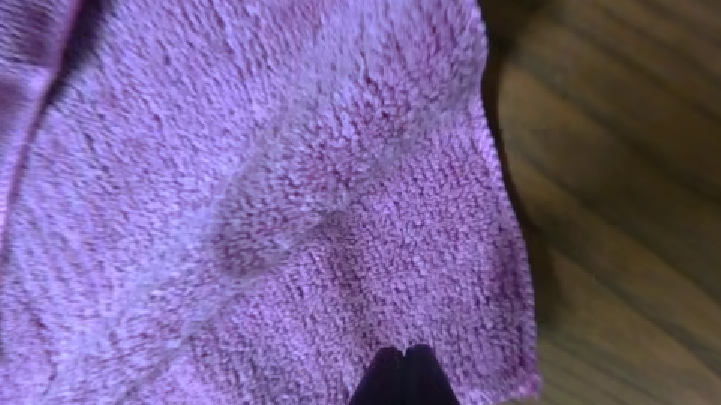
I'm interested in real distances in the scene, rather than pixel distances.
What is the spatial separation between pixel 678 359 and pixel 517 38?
0.319 feet

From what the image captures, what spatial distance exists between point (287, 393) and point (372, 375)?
8.0 cm

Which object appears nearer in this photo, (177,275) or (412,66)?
(412,66)

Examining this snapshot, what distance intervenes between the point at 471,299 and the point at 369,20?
7.8 centimetres

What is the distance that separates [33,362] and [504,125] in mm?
171

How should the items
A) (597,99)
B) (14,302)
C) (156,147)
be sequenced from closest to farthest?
(597,99)
(156,147)
(14,302)

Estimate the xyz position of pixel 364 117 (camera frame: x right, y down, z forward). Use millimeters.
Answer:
(1, -21, 124)

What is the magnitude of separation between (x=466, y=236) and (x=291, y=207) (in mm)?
48

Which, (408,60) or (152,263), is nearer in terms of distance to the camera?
(408,60)

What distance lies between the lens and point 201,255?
0.14 metres

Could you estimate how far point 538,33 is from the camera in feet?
0.39

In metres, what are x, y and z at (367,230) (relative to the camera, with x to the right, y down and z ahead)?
(0.002, 0.008, 0.136)

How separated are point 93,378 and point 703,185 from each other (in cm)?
19.0

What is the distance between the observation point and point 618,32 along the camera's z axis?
114 millimetres

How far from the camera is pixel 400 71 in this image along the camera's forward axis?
119mm

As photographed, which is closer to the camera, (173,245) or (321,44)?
(321,44)

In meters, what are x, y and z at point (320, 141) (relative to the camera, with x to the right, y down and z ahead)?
(-0.010, -0.015, 0.126)

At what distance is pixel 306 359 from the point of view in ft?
0.48

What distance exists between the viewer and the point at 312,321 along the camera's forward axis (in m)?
0.14

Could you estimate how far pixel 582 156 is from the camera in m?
0.12

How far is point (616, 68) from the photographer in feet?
0.38

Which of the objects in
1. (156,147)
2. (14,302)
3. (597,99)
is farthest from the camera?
(14,302)

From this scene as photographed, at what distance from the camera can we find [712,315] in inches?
4.80
